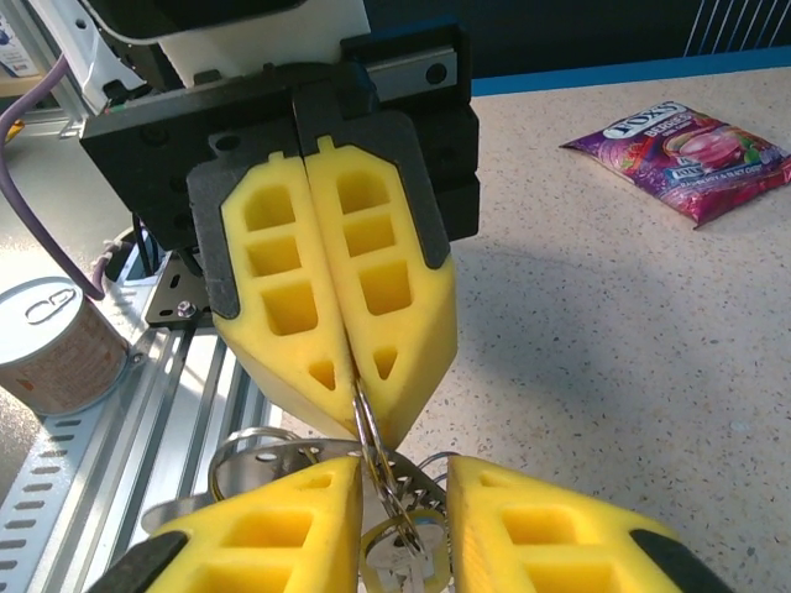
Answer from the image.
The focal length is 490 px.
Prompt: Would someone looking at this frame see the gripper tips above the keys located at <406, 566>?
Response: Yes.

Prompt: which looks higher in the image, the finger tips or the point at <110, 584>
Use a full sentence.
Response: In the image, the finger tips appear higher than the point at <110, 584>.

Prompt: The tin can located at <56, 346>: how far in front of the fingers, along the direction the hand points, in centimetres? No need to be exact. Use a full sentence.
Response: For the fingertips to be even with the tin can located at <56, 346>, the arm must advance 18 cm.

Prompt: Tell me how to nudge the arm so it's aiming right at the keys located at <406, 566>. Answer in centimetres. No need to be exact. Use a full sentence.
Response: To aim the arm at the keys located at <406, 566>, jog it 0 cm right and 3 cm down.

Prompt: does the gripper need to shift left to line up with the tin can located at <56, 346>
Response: yes

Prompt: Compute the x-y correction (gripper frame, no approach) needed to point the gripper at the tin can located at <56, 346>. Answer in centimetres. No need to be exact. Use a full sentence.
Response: To line the gripper up with the tin can located at <56, 346> in its own frame, it should move 21 cm left and 8 cm down.

